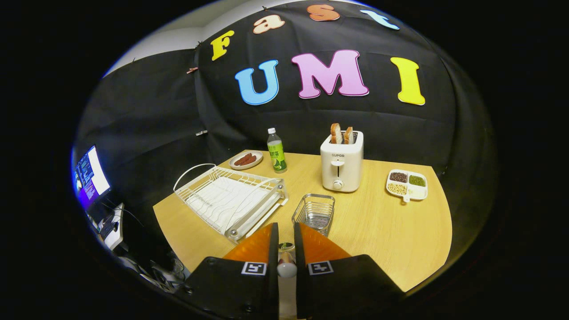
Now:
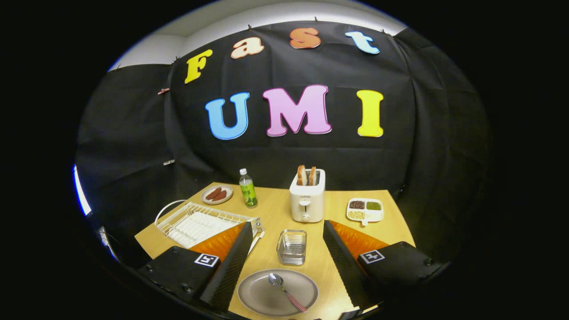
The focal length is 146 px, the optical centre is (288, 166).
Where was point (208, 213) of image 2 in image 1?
[229, 176]
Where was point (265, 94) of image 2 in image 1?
[293, 59]
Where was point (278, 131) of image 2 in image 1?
[310, 93]
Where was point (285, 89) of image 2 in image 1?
[314, 54]
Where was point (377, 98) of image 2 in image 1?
[412, 66]
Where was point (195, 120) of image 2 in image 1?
[226, 91]
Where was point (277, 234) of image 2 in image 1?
[299, 201]
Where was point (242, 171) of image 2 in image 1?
[271, 130]
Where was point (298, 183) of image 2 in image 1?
[332, 141]
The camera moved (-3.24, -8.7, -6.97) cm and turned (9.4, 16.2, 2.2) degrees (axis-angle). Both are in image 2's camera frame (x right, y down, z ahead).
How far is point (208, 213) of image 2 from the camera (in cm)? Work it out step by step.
Same point in image 1: (229, 176)
Lens distortion: too large to triangulate
Depth by eye ≈ 58.8 cm
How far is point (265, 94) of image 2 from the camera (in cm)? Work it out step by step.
Same point in image 1: (293, 59)
Lens distortion: too large to triangulate
Depth by eye ≈ 71.0 cm
